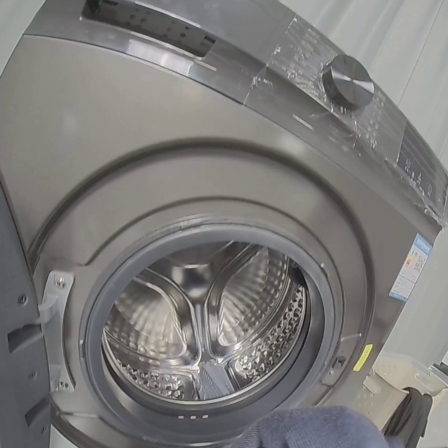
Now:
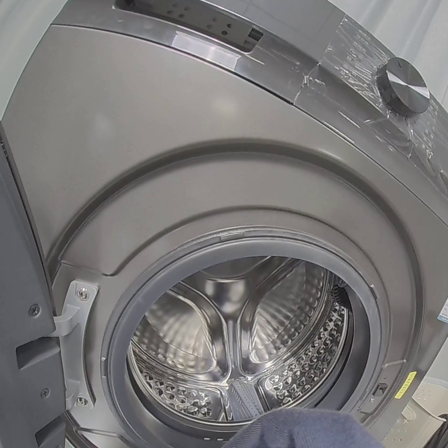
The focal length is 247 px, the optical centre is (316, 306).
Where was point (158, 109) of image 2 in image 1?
[124, 114]
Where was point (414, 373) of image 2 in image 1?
[370, 346]
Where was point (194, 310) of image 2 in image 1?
[162, 297]
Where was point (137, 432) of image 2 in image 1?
[115, 411]
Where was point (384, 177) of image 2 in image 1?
[330, 166]
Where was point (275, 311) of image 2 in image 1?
[242, 295]
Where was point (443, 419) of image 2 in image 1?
[407, 391]
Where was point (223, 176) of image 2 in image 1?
[183, 171]
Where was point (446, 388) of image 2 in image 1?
[412, 364]
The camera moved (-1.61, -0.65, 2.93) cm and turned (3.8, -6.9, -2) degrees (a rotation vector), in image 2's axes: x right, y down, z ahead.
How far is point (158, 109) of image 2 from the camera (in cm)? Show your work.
In image 1: (124, 114)
Lens distortion: too large to triangulate
Estimated depth ≈ 12.2 cm
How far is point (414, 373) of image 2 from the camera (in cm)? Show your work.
In image 1: (370, 346)
Lens distortion: too large to triangulate
Estimated depth ≈ 38.5 cm
